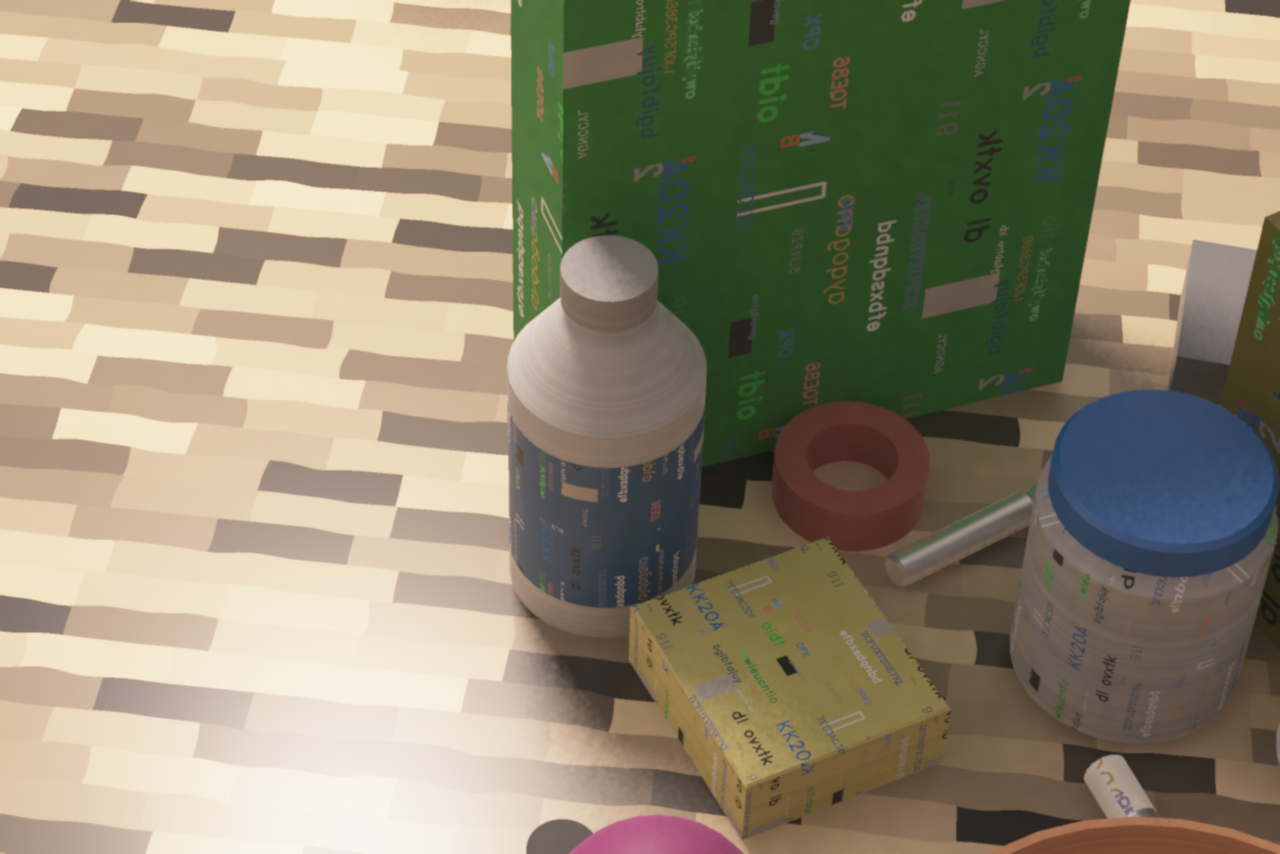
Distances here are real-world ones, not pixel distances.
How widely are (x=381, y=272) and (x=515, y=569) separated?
0.17 metres

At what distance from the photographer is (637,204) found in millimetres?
933

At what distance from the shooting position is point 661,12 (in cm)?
88.1

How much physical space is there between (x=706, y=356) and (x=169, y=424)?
0.646 feet

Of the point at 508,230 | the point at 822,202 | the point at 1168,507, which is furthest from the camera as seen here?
the point at 508,230

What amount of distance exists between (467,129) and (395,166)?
35 millimetres

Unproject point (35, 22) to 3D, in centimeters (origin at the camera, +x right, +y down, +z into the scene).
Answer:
(-24.7, -16.5, 119.9)

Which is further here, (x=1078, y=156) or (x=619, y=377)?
(x=1078, y=156)

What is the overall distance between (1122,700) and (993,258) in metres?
0.17

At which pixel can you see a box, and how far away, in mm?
(787, 686), 929 mm

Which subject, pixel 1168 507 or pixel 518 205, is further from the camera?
pixel 518 205

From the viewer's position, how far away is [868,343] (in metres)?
1.02

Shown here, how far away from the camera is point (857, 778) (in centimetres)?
92.8

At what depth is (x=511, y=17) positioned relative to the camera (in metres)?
0.93

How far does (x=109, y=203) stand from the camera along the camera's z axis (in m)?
1.12

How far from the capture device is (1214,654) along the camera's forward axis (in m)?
0.92

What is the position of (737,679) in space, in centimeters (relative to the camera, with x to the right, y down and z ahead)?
(3.1, 8.0, 93.1)

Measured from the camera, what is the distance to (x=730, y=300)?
978 mm

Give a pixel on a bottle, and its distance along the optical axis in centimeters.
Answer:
(604,444), 91.2 centimeters
